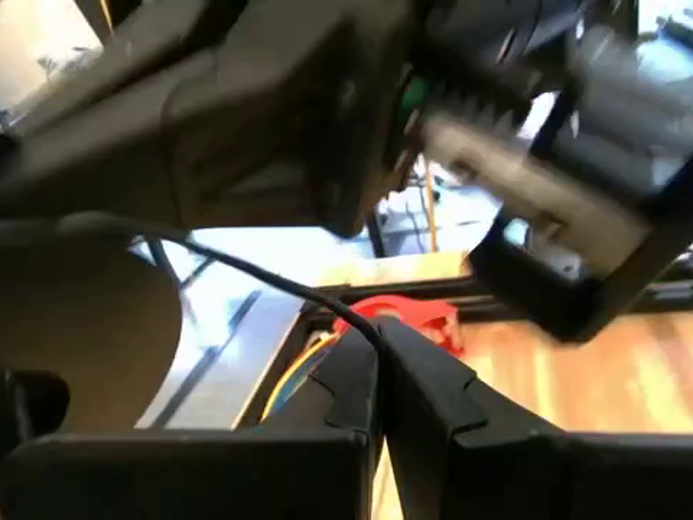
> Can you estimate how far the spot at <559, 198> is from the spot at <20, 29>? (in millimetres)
Best guess: 4406 millimetres.
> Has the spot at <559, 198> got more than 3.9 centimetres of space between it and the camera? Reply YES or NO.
YES
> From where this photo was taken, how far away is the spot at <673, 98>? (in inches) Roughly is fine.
Somewhere near 3 inches.
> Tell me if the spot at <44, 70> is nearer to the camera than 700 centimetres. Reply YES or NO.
YES
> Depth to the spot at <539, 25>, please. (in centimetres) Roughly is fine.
Somewhere near 15 centimetres.
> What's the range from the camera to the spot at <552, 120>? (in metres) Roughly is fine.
0.10 metres or so.
